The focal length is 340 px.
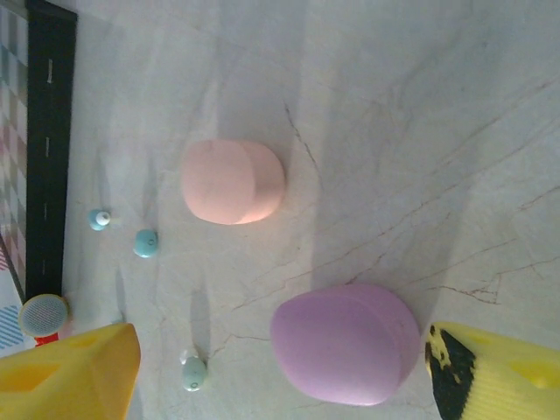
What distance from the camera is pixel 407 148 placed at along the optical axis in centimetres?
12.6

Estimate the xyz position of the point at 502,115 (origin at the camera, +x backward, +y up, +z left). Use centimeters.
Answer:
(-10.4, 2.9, -7.0)

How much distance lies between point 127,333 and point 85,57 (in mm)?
340

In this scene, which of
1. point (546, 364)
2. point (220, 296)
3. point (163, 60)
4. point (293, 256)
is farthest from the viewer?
point (163, 60)

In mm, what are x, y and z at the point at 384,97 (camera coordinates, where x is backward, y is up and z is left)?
(-130, 43, -41)

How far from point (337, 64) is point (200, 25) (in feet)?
0.343

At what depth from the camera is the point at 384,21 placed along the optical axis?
12.7 centimetres

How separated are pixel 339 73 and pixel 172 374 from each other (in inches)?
9.66

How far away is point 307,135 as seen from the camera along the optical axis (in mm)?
156

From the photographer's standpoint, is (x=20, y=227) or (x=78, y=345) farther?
(x=20, y=227)

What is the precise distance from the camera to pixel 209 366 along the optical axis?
0.749 feet

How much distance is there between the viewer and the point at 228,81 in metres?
0.190

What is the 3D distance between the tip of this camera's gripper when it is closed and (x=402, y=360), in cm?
4.5

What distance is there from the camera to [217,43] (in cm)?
19.4

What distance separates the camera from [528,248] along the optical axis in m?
0.103

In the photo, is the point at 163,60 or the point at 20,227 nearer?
the point at 163,60

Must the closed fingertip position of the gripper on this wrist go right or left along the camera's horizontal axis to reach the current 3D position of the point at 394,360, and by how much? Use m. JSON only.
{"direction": "right", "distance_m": 0.037}

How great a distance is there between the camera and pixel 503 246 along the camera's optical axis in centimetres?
10.7

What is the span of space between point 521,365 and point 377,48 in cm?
11.2

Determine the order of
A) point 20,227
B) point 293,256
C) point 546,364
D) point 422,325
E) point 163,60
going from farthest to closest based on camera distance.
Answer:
point 20,227 → point 163,60 → point 293,256 → point 422,325 → point 546,364

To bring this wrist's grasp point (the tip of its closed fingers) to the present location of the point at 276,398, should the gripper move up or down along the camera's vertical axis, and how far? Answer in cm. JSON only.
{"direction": "down", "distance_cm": 6.6}

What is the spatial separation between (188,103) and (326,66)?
0.106 m

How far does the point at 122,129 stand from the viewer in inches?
11.35

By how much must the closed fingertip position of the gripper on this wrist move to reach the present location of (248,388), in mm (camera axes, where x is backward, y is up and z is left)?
(-109, -70, 18)

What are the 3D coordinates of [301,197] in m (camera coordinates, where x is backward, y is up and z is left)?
(-0.162, 0.007, -0.012)

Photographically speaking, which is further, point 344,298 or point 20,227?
point 20,227

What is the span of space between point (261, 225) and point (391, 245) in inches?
2.84
